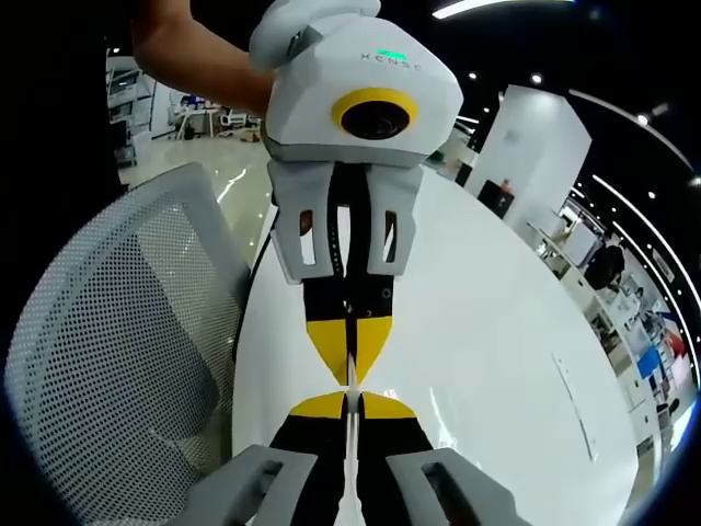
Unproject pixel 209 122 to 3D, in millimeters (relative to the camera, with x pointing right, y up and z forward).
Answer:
(-2858, 3229, 3221)

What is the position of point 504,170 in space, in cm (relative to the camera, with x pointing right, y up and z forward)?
(178.6, 128.8, 203.2)

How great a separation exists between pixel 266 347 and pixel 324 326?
0.128m

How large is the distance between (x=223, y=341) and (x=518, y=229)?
2.832 metres

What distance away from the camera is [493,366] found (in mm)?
289

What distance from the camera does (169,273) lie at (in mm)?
168

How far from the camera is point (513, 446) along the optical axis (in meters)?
0.190

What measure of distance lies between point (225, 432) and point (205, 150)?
4283 mm

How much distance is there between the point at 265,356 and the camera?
0.215 metres

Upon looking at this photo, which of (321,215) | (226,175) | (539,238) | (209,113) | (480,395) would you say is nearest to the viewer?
(321,215)

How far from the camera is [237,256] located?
27.9 cm

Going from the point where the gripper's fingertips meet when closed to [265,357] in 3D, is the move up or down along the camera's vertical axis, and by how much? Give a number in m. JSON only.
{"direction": "down", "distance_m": 0.022}

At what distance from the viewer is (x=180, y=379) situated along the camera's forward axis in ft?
0.457

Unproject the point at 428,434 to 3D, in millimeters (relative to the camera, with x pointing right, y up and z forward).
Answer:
(82, -161, 195)

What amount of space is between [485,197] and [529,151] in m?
0.821

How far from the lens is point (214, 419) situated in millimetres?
155

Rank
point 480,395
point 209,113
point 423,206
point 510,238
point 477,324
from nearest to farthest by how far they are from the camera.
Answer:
1. point 480,395
2. point 477,324
3. point 423,206
4. point 510,238
5. point 209,113

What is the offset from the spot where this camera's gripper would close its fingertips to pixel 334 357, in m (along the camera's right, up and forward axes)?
(-0.021, 0.011, 0.001)

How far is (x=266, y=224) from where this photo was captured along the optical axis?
0.385 m

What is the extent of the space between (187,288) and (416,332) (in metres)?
0.282

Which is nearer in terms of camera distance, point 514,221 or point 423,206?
point 423,206

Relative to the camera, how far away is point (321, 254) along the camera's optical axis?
118 millimetres

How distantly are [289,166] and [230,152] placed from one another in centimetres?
403.7

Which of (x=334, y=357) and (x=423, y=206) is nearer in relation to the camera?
(x=334, y=357)

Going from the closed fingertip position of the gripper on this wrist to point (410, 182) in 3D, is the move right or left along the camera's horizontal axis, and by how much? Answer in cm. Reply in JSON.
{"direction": "right", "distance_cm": 2.0}

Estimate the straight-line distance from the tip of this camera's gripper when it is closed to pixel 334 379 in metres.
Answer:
0.106

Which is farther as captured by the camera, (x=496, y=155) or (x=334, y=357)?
(x=496, y=155)
